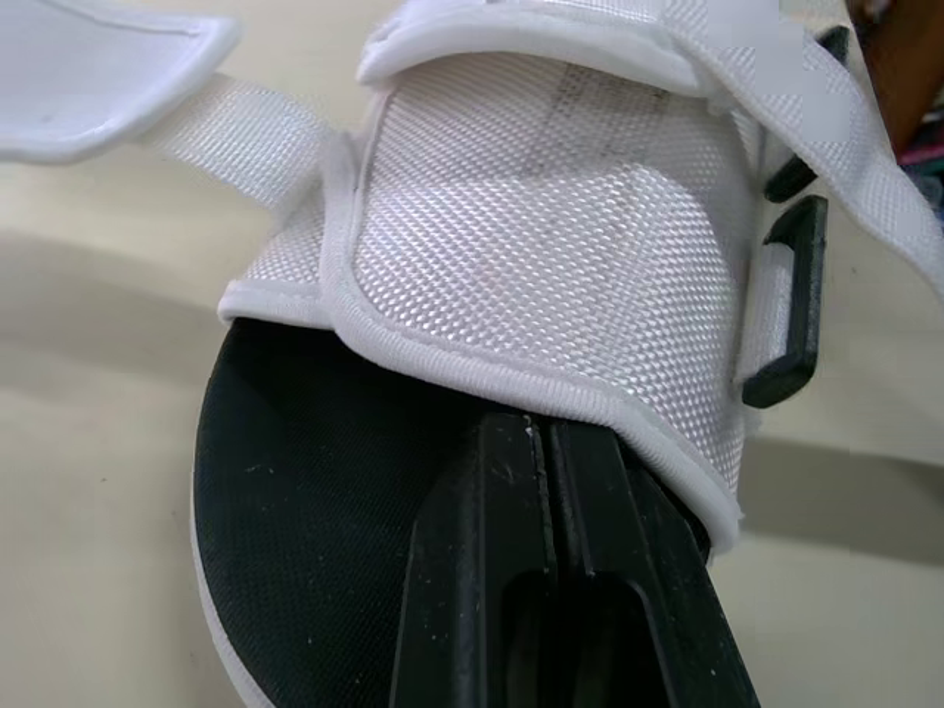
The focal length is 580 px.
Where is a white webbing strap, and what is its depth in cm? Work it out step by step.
Position in the image: (241, 132)
Opposite edges: (218, 177), (266, 91)
Size in pixels = √((266 − 218)² + (177 − 91)²) = 98 px
Real size ≈ 2.1 cm
Distance from the camera = focal length × real size / size in pixels = 580 × 2.1 / 98 = 12.4 cm
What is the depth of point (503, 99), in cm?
10.1
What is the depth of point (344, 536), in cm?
9.1
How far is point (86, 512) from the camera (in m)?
0.112
